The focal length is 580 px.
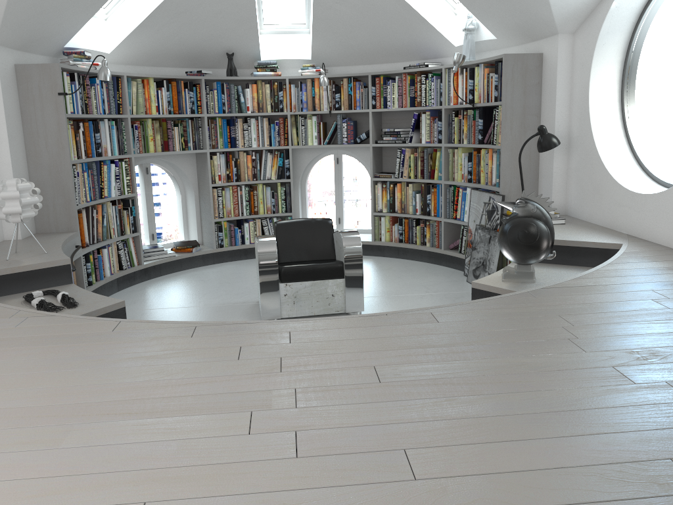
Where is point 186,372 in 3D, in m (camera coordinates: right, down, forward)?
(-0.51, 0.47, 1.99)

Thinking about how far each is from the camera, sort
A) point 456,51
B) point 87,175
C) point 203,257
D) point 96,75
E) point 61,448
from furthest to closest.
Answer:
point 203,257
point 456,51
point 96,75
point 87,175
point 61,448

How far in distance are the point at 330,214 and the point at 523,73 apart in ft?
86.3

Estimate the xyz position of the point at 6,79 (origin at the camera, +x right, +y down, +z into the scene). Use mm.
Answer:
(-2533, -1197, 4477)

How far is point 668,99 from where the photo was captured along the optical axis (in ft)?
89.6

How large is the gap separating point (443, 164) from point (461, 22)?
1406mm

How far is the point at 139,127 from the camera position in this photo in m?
5.81

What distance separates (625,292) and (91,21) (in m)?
5.04

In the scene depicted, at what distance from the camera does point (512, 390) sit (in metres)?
1.79

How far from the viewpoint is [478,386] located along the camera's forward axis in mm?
1824

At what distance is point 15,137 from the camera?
15.0 ft

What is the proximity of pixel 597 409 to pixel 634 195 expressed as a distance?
109 inches

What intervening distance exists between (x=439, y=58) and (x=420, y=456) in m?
5.44

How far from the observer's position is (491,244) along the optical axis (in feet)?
17.0

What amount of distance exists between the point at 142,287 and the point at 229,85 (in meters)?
2.39

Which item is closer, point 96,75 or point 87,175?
point 87,175

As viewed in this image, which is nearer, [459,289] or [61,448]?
[61,448]

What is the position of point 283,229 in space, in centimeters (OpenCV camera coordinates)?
(-45, -5, 498)

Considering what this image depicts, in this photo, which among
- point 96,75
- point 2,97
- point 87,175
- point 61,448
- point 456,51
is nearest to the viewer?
point 61,448

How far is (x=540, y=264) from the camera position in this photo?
4010mm

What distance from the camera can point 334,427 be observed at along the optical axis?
63.2 inches

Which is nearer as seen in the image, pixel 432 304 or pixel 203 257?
pixel 432 304

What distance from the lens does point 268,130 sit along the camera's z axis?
665 cm
